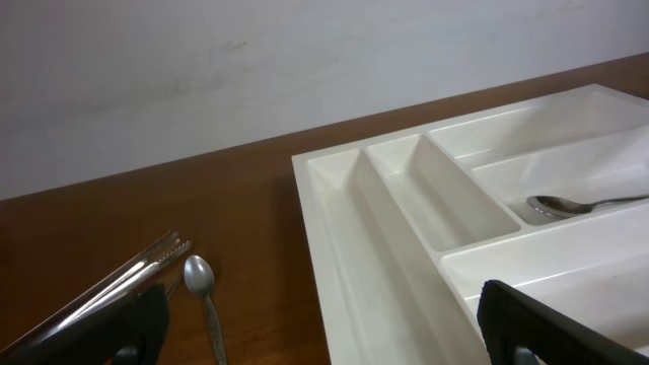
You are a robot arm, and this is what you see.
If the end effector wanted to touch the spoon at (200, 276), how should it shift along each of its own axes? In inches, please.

left 4.8 / down 6.0 / forward 7.0

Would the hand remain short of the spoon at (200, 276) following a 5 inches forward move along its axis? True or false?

True.

